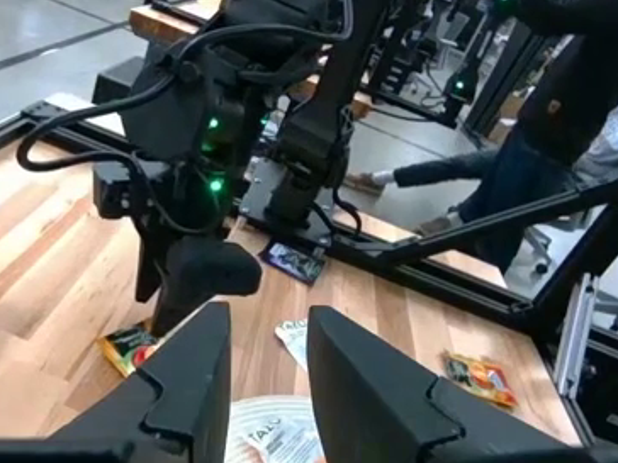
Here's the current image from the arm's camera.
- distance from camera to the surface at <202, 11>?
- 1.821 meters
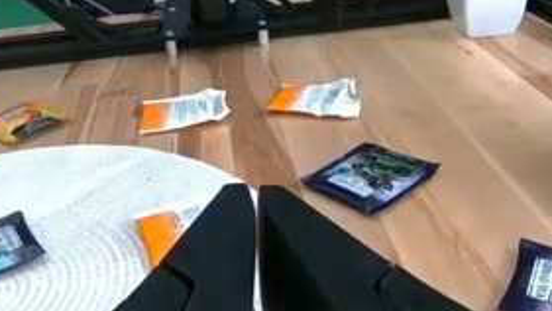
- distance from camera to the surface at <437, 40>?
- 0.694 meters
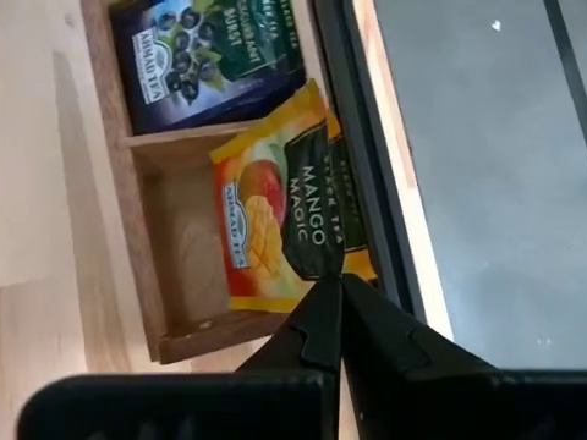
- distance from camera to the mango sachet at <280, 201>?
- 0.146 meters
